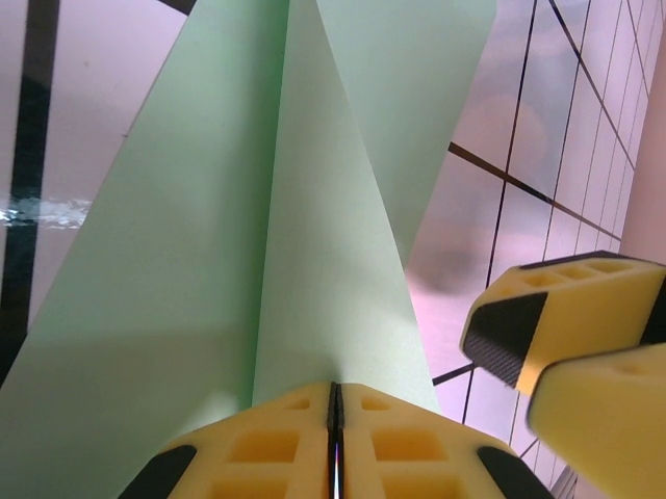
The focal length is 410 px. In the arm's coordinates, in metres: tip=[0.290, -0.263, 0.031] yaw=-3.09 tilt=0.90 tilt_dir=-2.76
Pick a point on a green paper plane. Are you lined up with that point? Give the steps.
Green paper plane: pixel (313, 261)
Spot straight below the gripper: (297, 383)
Gap right in the picture ≈ 0.006 m
Gap up in the picture ≈ 0.030 m
Picture right, in the arm's axes = (cos(yaw), sin(yaw)) = (cos(-3.09), sin(-3.09)) = (-0.999, -0.052)
Picture up, in the arm's axes = (-sin(yaw), cos(yaw)) = (0.052, -0.999)
Move = gap right × picture right + gap up × picture up = 0.006 × (-0.999, -0.052) + 0.030 × (0.052, -0.999) = (-0.004, -0.030) m
New position = tip + move = (0.290, -0.263) + (-0.004, -0.030) = (0.286, -0.293) m
Distance to move = √((-0.004)² + (-0.030)²) = 0.030 m
Lined up (within 0.02 m)? 0.030 ≥ 0.02, so no
